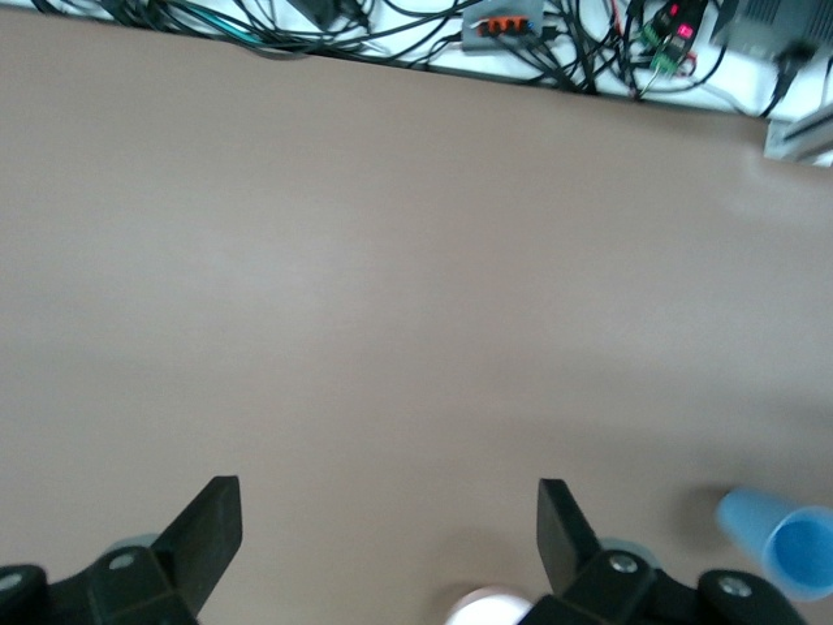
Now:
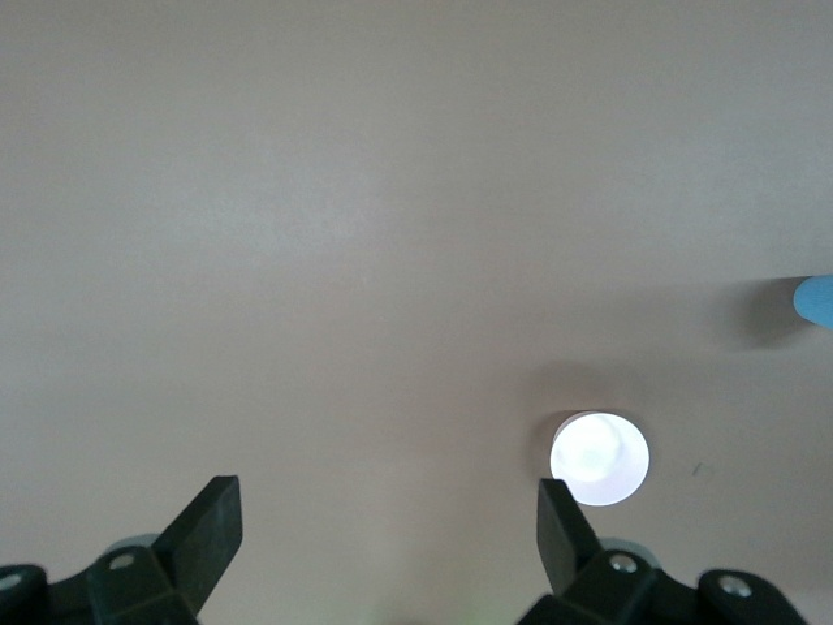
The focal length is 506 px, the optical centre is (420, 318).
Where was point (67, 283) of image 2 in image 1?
out of view
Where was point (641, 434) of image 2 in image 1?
out of view
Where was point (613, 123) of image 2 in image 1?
[568, 298]
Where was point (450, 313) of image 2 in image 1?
[373, 458]
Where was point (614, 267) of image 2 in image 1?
[549, 442]
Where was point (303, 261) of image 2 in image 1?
[230, 374]
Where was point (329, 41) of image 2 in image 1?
[303, 164]
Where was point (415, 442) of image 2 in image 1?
[310, 590]
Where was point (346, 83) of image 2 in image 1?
[311, 208]
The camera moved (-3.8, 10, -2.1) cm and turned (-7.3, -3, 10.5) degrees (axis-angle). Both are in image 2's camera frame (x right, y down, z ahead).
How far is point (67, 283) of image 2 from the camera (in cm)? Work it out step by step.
Same point in image 1: out of view, so can't triangulate
Depth ≈ 66.5 cm
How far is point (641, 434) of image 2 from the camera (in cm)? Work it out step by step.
Same point in image 1: out of view, so can't triangulate
Depth ≈ 61.8 cm
